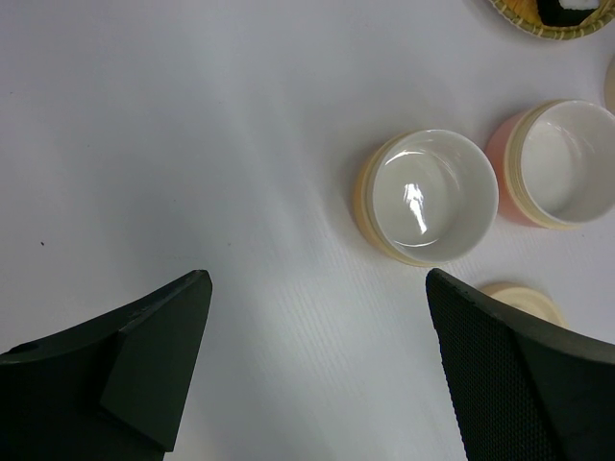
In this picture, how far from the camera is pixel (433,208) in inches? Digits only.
13.7
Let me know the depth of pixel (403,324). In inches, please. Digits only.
14.1
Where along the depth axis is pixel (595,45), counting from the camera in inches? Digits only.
14.9
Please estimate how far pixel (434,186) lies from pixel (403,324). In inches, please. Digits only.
5.2
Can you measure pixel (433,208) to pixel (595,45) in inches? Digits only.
9.7
